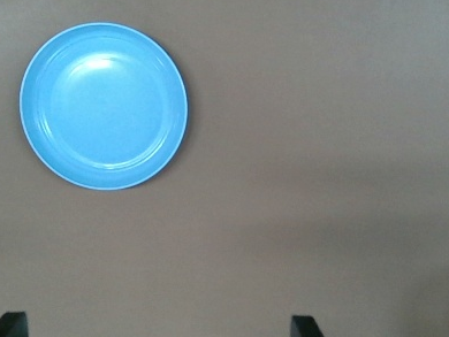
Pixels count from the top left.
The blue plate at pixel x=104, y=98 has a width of 20.0 cm.
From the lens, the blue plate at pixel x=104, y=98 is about 54.3 cm away.
